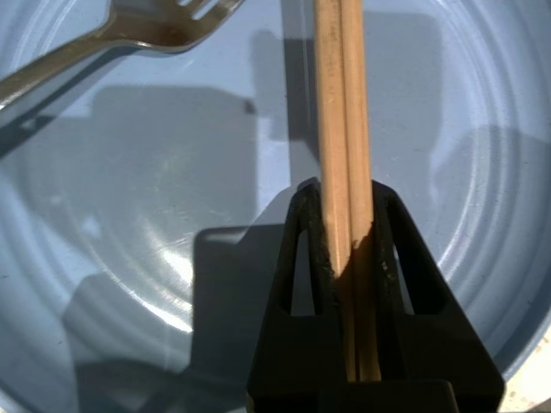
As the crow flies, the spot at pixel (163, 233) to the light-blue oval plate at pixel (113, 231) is 1.7 centimeters.
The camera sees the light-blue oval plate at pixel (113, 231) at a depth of 13.6 centimeters.
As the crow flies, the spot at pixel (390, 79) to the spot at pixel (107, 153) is 10.1 centimeters.
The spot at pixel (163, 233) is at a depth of 13.6 centimeters.
